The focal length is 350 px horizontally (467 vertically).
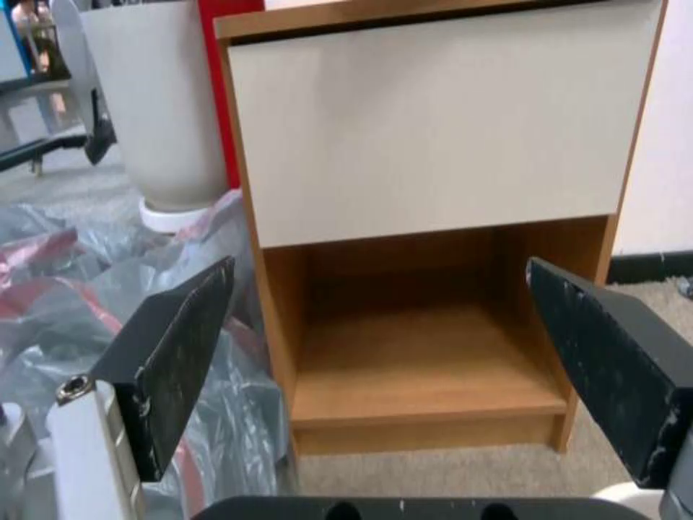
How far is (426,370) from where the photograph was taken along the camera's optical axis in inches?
20.80

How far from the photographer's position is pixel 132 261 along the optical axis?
0.57 meters

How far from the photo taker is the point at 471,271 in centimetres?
71.4

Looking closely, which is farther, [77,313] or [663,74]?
[663,74]

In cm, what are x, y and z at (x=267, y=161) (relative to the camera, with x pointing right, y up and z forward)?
(-7.5, 7.1, 33.8)

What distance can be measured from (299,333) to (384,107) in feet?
1.06

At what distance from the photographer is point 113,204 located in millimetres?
1479

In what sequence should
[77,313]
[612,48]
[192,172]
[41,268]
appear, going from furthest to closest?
1. [192,172]
2. [41,268]
3. [77,313]
4. [612,48]

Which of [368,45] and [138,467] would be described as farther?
[368,45]

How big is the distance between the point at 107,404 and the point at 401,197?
1.011ft

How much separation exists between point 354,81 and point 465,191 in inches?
5.27

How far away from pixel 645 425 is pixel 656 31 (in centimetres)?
34.8

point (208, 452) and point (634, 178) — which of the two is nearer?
point (208, 452)

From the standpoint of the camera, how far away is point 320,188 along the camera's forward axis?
34.7 centimetres

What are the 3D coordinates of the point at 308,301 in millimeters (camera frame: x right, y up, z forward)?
(-69, -58, 660)

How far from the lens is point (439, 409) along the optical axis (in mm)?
477

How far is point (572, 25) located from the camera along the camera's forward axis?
0.29m

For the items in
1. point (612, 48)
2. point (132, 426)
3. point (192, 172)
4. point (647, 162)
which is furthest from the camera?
point (192, 172)

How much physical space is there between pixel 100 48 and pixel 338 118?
33.44 inches

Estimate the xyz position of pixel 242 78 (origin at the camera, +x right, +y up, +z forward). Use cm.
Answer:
(-9.1, 12.1, 31.2)

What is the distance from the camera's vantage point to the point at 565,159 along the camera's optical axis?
336 mm

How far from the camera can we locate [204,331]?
0.325 ft
